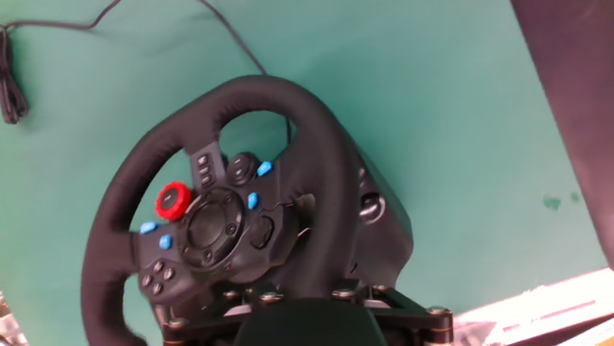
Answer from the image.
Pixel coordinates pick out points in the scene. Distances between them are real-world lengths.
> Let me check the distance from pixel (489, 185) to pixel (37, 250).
~55.8 cm
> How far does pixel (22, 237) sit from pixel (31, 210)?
~3.7 cm
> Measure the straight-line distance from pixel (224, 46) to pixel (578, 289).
~51.3 cm
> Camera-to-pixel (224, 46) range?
~49.9 cm
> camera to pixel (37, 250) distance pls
~54.3 cm
